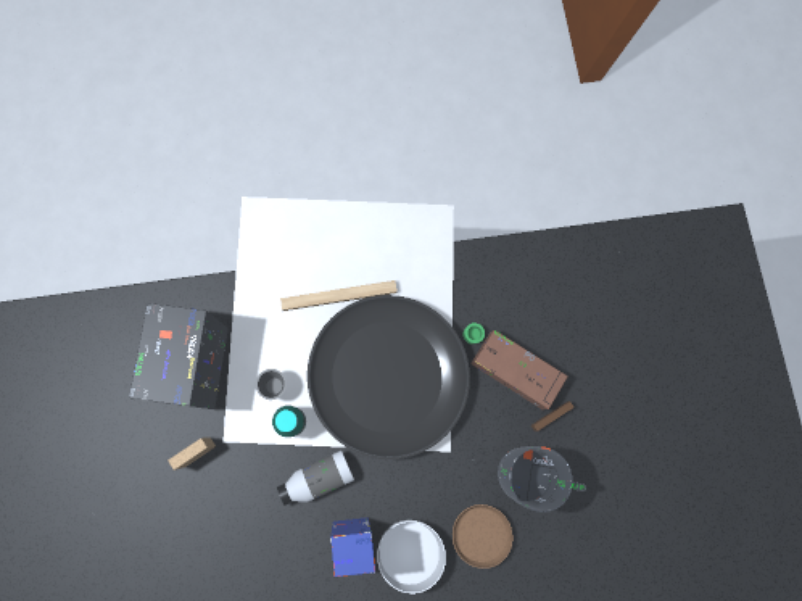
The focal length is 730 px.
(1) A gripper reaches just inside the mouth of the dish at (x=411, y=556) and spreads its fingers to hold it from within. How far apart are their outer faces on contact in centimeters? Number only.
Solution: 9.5
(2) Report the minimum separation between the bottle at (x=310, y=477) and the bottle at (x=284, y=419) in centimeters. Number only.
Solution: 4.7
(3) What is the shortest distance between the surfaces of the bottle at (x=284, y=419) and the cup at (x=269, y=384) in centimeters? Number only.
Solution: 1.4
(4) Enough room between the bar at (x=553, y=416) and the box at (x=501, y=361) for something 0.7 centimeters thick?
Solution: yes
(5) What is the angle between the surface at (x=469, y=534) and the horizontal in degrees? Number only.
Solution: 0
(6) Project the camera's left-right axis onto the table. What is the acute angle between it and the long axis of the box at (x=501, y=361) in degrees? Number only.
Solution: 32
